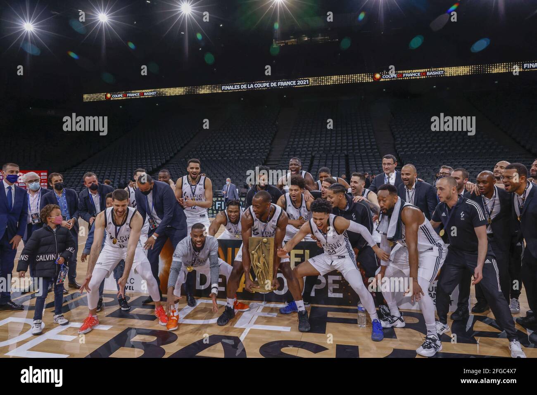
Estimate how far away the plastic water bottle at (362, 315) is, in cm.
377.7
